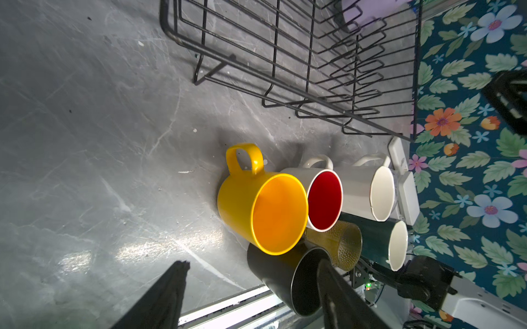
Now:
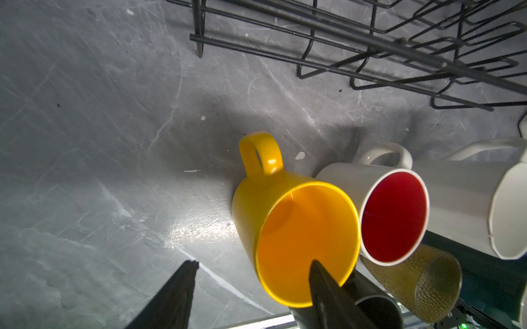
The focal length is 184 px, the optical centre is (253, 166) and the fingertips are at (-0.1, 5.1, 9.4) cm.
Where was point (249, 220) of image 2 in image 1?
[238, 205]
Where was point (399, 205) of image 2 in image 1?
[327, 193]
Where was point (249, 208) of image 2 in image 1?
[238, 195]
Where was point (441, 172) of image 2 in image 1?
[348, 172]
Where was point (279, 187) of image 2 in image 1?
[262, 178]
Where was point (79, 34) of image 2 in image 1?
[95, 54]
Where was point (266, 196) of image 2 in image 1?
[253, 184]
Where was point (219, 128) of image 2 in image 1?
[207, 139]
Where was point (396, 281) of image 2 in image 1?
[326, 244]
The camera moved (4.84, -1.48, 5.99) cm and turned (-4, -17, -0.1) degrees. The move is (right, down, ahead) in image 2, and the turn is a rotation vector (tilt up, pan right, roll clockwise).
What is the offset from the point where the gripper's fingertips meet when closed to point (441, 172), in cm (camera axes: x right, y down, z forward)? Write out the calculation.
Same point in image 1: (348, 172)
Lens distortion: small, but non-square pixels can throw off triangulation
Depth by eye ≈ 19.4 cm
Right of the camera ≈ 20.0 cm
Down from the camera ≈ 0.5 cm
Offset = (right, down, depth) − fingertips = (20.0, 0.5, 19.4) − (-0.1, 5.1, 9.4) = (20.1, -4.6, 10.0) cm
Between the fingers? no
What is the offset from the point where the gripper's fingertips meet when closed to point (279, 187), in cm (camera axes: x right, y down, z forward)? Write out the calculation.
Same point in image 1: (262, 178)
Lens distortion: small
Corrected for the turn = (262, 178) rotated by (4, 17, 0.1) degrees = (319, 165)
Parallax in x = 319 − 279 = 40 px
Pixels from centre = 319 − 253 = 66 px
Depth = (focal length × move right − pixels from centre × move ahead) ÷ parallax = (184 × 4.84 − 66 × 5.99) ÷ 40 = (890.56 − 395.34) ÷ 40 = 495.22 ÷ 40 = 12.4 cm
Right of the camera = (x − centre x) × depth ÷ focal length = (279 − 253) × 12.4 ÷ 184 = 1.8 cm
Down from the camera = (y − centre y) × depth ÷ focal length = (187 − 166) × 12.4 ÷ 184 = 1.4 cm
Offset = (right, down, depth) − fingertips = (1.8, 1.4, 12.4) − (-0.1, 5.1, 9.4) = (1.9, -3.7, 3.0) cm
Between the fingers? no
